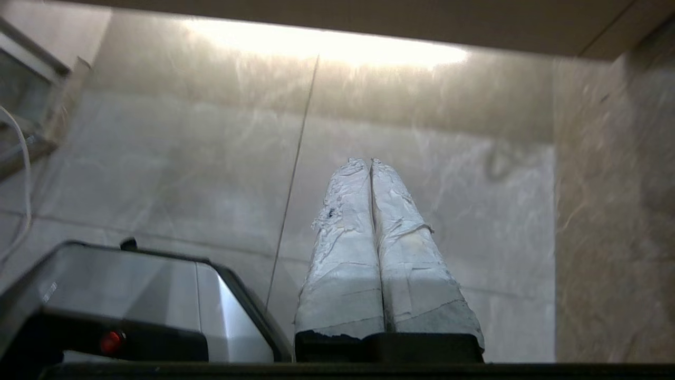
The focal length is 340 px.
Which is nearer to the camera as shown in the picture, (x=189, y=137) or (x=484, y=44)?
(x=484, y=44)

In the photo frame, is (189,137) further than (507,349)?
Yes

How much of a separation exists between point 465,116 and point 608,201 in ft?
1.094

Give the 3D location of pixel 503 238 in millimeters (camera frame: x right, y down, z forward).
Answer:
(346, 101, 713)

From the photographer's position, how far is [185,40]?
882mm

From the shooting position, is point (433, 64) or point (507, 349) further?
point (433, 64)

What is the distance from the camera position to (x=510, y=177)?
0.748 meters

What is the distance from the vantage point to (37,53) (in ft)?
2.445

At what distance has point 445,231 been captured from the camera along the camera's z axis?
0.724 m

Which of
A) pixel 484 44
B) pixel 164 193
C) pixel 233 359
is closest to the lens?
pixel 233 359

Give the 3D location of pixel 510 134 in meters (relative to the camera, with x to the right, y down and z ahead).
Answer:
(0.392, -0.129, 0.775)

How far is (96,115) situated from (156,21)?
0.978 ft

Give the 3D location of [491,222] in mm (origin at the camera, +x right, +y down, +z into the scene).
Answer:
(325, 69, 723)

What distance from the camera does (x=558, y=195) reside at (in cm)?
71.2

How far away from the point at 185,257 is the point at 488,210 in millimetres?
597

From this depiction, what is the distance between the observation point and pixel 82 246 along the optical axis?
0.497 m

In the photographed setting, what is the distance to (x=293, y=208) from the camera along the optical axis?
752 mm

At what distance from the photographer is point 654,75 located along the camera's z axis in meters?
0.516

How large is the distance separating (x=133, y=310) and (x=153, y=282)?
1.74 inches

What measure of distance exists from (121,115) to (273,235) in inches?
19.38

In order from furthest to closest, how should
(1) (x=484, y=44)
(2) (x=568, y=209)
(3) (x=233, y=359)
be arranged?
(2) (x=568, y=209)
(1) (x=484, y=44)
(3) (x=233, y=359)

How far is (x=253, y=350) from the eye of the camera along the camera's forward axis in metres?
0.460

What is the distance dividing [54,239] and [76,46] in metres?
0.463
